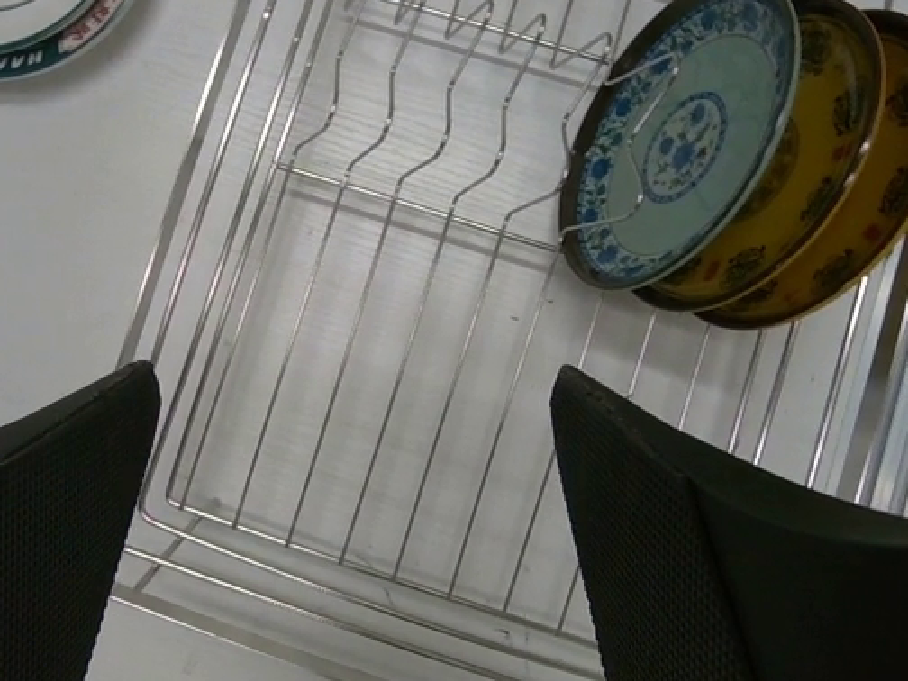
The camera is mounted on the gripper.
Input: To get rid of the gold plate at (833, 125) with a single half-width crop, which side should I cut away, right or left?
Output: Right.
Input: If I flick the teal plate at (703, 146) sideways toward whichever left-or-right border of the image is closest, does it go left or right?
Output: Right.
